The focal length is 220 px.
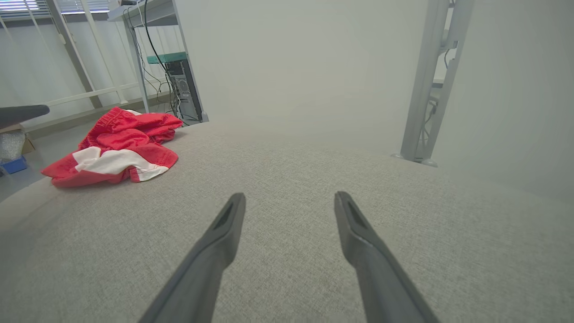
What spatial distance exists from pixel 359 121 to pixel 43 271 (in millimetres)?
639

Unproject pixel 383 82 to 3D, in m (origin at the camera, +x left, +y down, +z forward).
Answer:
(-0.229, -0.229, 0.524)

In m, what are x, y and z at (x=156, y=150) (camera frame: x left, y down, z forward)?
(0.189, -0.040, 0.317)

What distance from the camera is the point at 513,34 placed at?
13.97 inches

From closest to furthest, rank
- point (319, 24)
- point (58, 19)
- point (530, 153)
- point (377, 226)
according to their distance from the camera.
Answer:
point (377, 226)
point (530, 153)
point (319, 24)
point (58, 19)

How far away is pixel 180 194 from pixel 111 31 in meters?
2.49

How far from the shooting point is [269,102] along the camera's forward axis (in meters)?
0.79

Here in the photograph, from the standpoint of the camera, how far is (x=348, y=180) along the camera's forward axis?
0.838ft

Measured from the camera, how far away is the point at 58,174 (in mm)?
316

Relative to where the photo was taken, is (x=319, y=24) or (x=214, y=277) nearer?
(x=214, y=277)

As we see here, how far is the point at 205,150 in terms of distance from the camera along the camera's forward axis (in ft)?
1.19

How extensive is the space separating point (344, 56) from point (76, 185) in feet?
1.96

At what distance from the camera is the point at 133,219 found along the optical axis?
22.7 cm

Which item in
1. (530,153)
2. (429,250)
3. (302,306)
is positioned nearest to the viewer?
(302,306)

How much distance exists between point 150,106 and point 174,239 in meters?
2.16

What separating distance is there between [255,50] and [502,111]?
2.215ft

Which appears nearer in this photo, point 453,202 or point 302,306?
point 302,306

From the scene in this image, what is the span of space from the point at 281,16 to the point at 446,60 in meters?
0.44

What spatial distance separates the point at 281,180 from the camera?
26.3 cm

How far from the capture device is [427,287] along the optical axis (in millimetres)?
139

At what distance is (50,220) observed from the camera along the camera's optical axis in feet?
0.82

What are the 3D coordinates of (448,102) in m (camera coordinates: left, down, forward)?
(-0.347, -0.164, 0.467)

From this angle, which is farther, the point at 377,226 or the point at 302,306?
the point at 377,226
